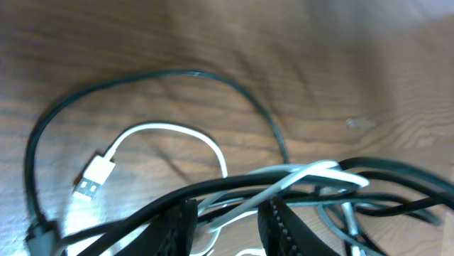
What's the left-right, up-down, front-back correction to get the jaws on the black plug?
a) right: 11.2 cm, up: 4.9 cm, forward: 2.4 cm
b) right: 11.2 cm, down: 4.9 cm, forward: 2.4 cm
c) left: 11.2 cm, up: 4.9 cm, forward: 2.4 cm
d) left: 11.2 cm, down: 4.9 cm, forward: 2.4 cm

d

